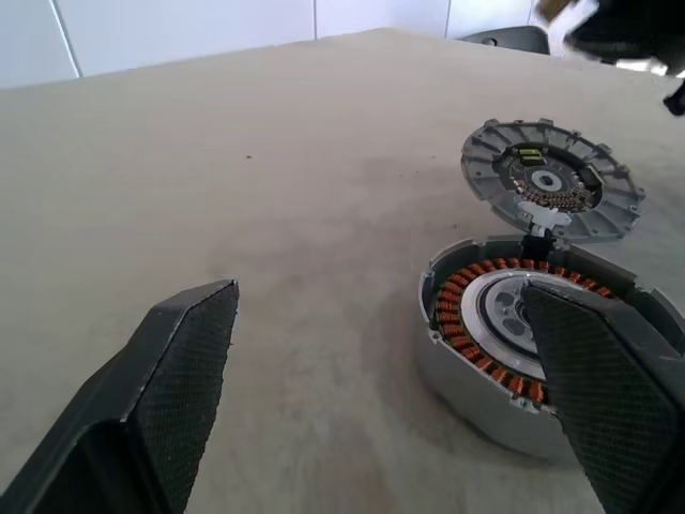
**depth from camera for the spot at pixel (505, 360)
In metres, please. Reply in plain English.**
The estimated depth of the spot at pixel (505, 360) from the camera is 0.121 metres.

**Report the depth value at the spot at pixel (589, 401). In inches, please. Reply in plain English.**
The distance from the camera to the spot at pixel (589, 401) is 2.9 inches.

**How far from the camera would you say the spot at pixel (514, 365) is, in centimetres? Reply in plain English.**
The depth of the spot at pixel (514, 365) is 11.9 centimetres.

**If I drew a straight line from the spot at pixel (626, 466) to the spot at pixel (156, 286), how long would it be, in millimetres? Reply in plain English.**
The estimated distance from the spot at pixel (156, 286) to the spot at pixel (626, 466) is 168 millimetres.

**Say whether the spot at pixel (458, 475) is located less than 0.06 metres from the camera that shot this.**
no

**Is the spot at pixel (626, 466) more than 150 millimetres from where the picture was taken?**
no

